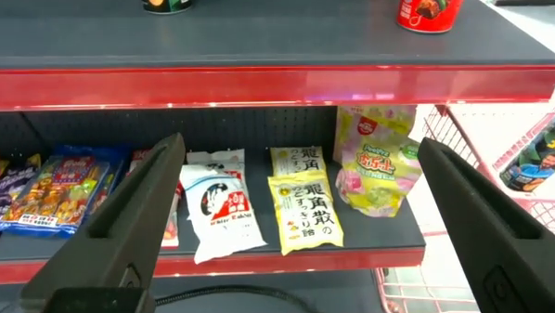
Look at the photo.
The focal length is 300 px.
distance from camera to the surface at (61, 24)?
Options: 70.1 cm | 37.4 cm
37.4 cm
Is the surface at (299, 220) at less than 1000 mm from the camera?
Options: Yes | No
Yes
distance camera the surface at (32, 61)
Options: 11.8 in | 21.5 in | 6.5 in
11.8 in
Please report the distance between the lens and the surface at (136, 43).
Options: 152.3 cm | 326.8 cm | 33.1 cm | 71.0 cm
33.1 cm
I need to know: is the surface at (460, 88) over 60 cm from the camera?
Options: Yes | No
No
